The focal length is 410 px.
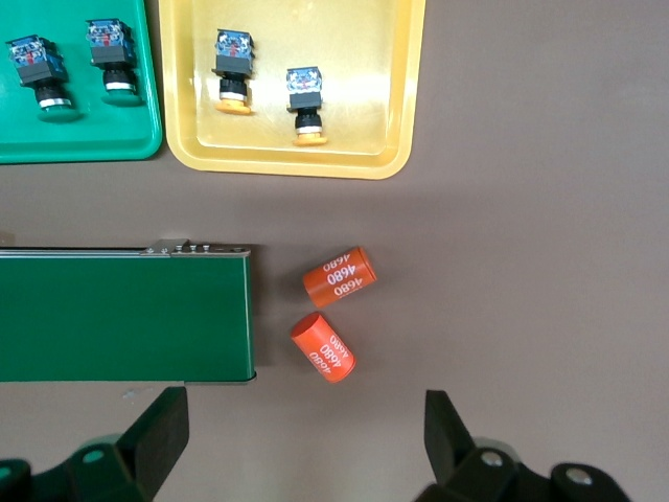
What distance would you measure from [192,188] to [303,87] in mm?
175

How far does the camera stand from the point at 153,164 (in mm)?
468

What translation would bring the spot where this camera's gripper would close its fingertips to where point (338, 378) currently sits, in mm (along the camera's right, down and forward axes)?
(12, 98, 345)

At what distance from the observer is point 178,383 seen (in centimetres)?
53.7

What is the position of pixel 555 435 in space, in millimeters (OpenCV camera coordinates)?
(323, 270, 592)

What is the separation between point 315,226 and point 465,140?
0.669 ft

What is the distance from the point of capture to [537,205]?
0.49 meters

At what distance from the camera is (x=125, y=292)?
435 mm

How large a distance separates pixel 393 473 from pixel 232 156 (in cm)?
50.5

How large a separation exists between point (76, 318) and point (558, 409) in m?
0.64

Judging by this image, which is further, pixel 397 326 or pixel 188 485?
pixel 188 485

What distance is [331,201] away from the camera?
0.49m

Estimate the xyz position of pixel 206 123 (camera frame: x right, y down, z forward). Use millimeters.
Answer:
(-148, -146, 456)

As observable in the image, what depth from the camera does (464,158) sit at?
477 millimetres

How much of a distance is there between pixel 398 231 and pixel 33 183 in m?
0.44

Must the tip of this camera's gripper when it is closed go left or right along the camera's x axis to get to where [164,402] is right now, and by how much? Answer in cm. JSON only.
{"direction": "left", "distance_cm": 4.7}

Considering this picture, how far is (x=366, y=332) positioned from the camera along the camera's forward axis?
53.7 centimetres

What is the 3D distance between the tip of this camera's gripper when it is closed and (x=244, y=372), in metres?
0.33

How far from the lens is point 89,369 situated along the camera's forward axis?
0.46 m

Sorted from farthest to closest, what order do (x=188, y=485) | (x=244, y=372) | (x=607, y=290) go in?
1. (x=188, y=485)
2. (x=607, y=290)
3. (x=244, y=372)

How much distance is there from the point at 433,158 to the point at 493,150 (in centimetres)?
7.2

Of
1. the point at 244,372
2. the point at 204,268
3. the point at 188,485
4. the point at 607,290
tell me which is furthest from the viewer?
the point at 188,485

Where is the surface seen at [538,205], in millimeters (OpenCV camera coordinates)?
(248, -58, 495)

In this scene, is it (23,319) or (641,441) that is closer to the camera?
(23,319)

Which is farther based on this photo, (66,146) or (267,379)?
(267,379)

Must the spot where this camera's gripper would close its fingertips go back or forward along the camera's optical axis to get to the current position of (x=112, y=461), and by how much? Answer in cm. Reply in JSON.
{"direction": "back", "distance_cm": 6.0}

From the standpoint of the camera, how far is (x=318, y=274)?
1.584 feet
